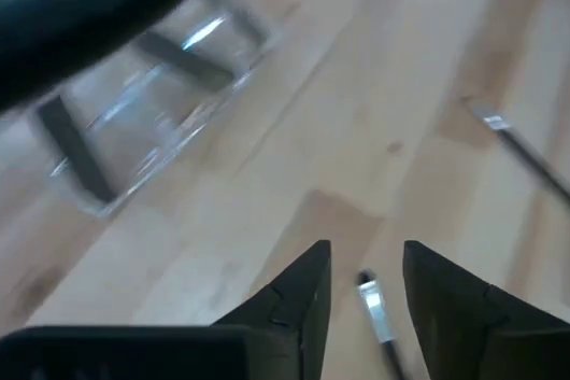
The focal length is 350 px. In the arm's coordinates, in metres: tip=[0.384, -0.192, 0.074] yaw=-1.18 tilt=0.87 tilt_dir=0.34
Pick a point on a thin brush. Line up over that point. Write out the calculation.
Thin brush: pixel (375, 317)
Where the gripper would land: (348, 313)
Error right in the picture: about 0.014 m
Error up in the picture: about -0.002 m
Picture right, in the arm's axes = (cos(yaw), sin(yaw)) = (cos(-1.18), sin(-1.18)) = (0.381, -0.925)
Picture up, in the arm's axes = (-sin(yaw), cos(yaw)) = (0.925, 0.381)
Move = error right * picture right + error up * picture up = 0.014 * (0.381, -0.925) + (-0.002) * (0.925, 0.381) = (0.003, -0.014) m
Target = tip + move = (0.384, -0.192) + (0.003, -0.014) = (0.387, -0.206) m
Distance to move = sqrt(0.003^2 + (-0.014)^2) = 0.014 m
Lined up to begin with (within 0.02 m)? 0.014 < 0.02, so yes
